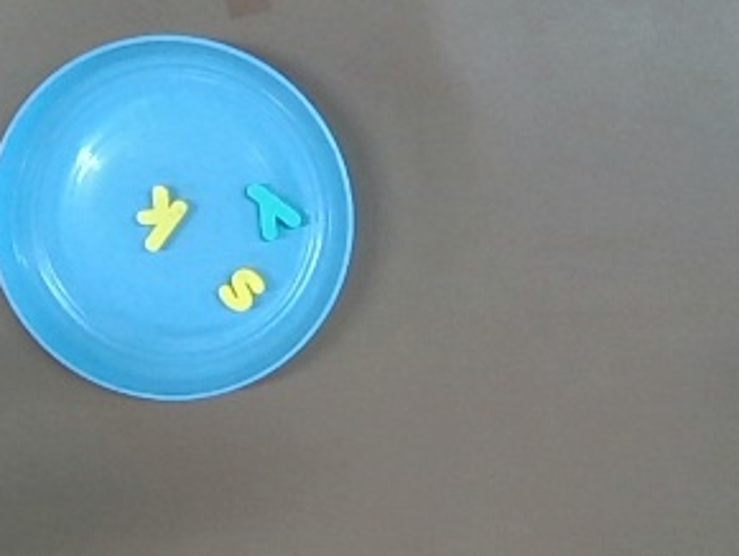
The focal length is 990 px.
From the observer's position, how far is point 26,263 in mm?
537

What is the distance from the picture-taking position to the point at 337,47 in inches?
21.43

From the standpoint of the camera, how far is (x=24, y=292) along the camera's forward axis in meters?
0.536

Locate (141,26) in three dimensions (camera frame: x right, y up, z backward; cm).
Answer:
(-12.6, 13.8, -53.9)

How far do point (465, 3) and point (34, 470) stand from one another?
14.28 inches

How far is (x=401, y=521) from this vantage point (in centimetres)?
58.5

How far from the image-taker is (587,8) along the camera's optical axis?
0.546m

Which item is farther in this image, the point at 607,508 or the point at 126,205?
the point at 607,508

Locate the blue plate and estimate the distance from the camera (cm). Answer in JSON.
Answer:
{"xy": [80, 274], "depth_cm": 54.9}

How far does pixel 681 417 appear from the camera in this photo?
582 mm

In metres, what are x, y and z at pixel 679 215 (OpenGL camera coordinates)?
(0.176, 0.036, -0.565)

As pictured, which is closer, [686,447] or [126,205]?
[126,205]

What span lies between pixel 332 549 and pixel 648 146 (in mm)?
296

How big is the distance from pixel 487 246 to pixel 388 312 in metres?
0.068

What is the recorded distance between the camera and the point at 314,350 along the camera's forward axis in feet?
1.865

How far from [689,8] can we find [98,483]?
43.2 cm

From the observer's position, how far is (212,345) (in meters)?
0.556
